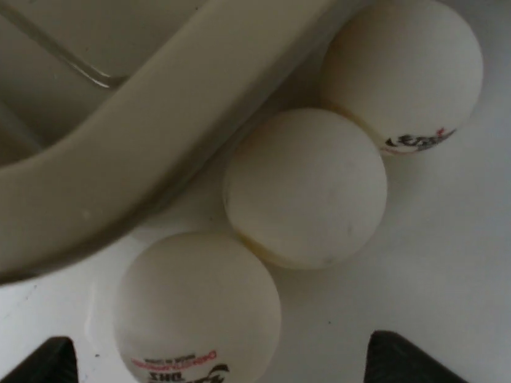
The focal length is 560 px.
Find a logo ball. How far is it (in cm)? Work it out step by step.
Pixel: (195, 307)
Edge pixels: (113, 318), (281, 318)
Apparent size = 281 − 113 = 168 px
True size ≈ 3.8 cm
Depth = focal length × true size ÷ apparent size = 560 × 3.8 ÷ 168 = 12.7 cm
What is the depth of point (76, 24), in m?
0.188
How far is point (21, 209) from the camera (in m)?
0.070
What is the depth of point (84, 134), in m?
0.072
